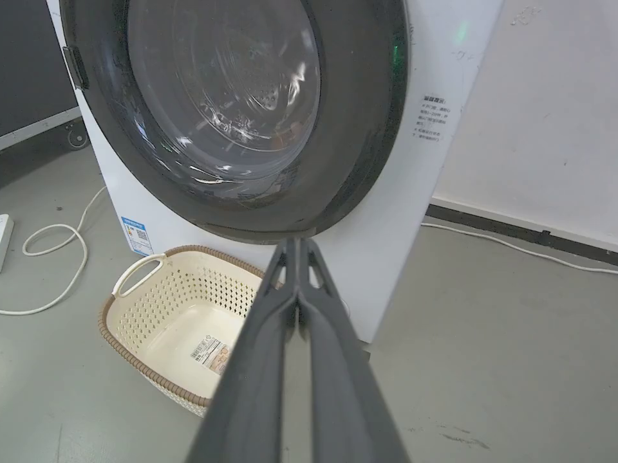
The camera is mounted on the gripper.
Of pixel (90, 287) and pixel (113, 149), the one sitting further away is pixel (90, 287).
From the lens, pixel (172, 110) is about 50cm away.
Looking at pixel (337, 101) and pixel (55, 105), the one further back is pixel (55, 105).
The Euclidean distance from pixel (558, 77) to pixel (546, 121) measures 10cm.
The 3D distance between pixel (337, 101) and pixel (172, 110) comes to 30cm.
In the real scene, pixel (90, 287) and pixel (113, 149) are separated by 38cm, point to point.
